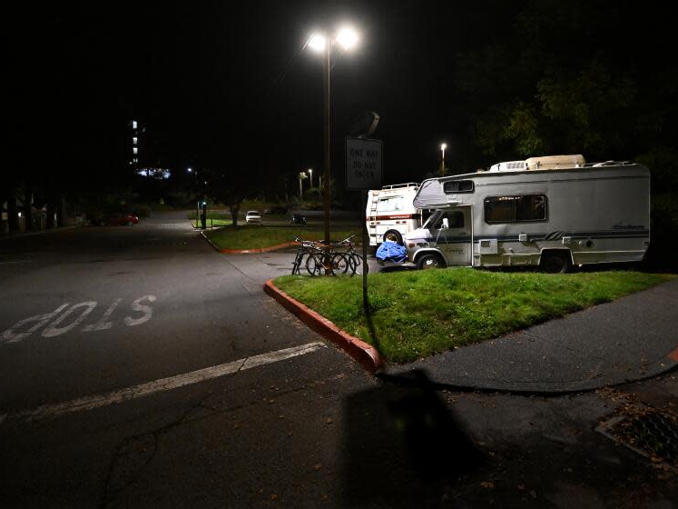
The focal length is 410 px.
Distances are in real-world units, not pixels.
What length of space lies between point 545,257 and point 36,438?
11.8 m

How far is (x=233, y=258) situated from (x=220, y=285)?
23.0 ft

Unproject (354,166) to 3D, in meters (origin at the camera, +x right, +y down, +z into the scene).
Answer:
(0.25, -1.39, 6.53)

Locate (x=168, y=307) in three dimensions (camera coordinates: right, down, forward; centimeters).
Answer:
(-379, 118, 916)

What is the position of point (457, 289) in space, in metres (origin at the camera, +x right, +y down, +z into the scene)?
(2.30, 0.68, 7.91)

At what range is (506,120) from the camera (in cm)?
1614

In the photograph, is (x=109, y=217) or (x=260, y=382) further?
(x=109, y=217)

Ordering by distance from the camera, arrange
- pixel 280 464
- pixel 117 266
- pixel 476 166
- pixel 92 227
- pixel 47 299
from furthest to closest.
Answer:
1. pixel 92 227
2. pixel 476 166
3. pixel 117 266
4. pixel 47 299
5. pixel 280 464

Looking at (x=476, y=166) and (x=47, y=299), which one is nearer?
(x=47, y=299)

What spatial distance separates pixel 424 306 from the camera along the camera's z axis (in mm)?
6993

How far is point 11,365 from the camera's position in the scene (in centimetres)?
574

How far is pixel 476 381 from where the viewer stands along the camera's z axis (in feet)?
15.1

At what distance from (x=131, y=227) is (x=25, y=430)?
51.7 metres

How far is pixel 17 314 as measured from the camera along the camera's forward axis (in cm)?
873

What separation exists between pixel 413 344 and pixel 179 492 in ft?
11.2

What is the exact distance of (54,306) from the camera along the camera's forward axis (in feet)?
30.7

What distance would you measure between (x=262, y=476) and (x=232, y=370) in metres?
2.34

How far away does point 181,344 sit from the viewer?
256 inches

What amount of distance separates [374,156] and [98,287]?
9.21m

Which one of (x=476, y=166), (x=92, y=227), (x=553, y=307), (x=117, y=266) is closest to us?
(x=553, y=307)

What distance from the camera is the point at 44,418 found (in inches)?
167

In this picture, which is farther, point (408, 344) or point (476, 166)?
point (476, 166)

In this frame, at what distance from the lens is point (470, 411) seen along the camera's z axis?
13.4ft
